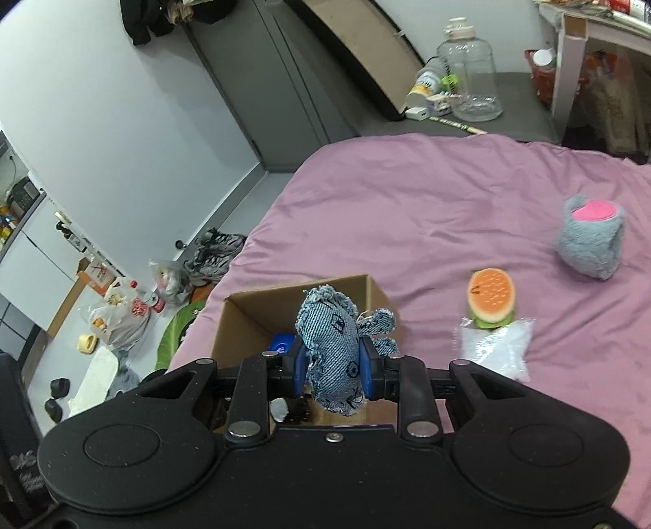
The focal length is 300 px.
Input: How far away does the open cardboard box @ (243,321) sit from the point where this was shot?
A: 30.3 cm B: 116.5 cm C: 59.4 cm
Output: A: 30.3 cm
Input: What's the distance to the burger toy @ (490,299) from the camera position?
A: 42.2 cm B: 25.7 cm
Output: B: 25.7 cm
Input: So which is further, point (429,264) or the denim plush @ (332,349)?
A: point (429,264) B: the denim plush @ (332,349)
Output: A: point (429,264)
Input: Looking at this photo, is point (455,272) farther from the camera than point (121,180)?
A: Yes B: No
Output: B: No
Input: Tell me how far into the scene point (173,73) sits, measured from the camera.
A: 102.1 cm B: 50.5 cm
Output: A: 102.1 cm
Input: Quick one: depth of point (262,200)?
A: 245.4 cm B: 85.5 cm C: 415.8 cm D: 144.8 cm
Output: D: 144.8 cm
